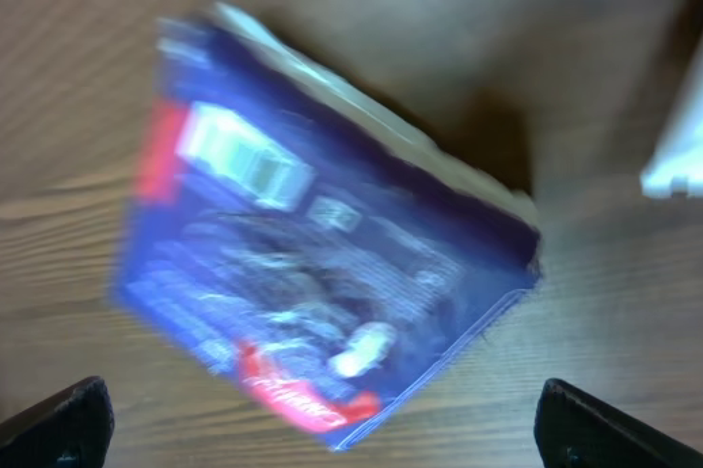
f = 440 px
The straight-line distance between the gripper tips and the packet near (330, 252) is 5.1 cm.
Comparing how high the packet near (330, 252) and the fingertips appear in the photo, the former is higher.
